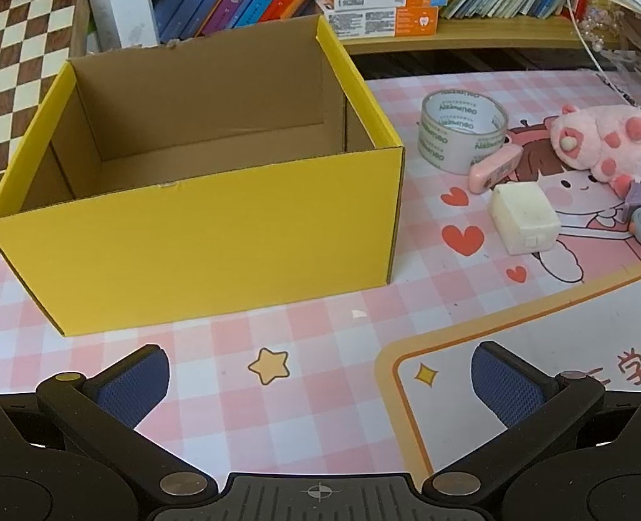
Q: What's the distance from my viewpoint to point <39, 201>? Answer in cm.
A: 27.9 centimeters
Q: How far is point <534, 115> from where the picture was taken? Answer in cm.
A: 47.3 centimeters
Q: What is the distance between the camera and point <351, 430>? Answer in cm.
A: 25.9 centimeters
Q: Report the depth difference of point <538, 311> with respect to point <519, 488>. Answer in cm.
A: 24.8 centimeters
Q: Guess how far point <228, 313> is from the lens. Answer in cm.
A: 31.3 centimeters
